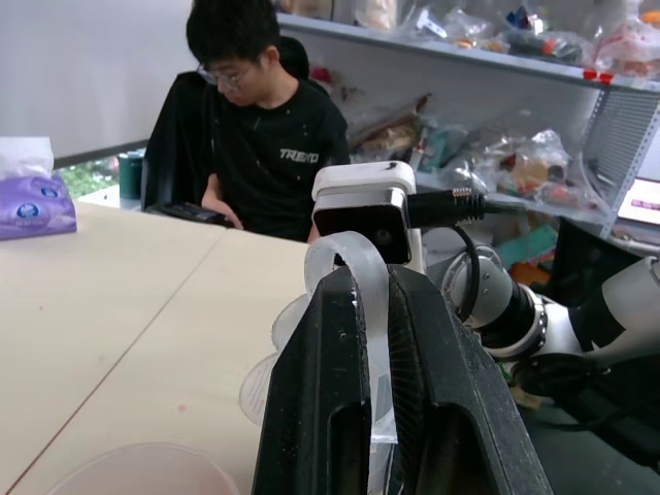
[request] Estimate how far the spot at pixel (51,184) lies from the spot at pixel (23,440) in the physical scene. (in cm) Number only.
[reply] 39.8
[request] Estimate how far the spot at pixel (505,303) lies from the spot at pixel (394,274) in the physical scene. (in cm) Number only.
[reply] 24.2
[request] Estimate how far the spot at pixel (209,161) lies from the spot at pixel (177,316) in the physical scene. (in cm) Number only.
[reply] 74.9
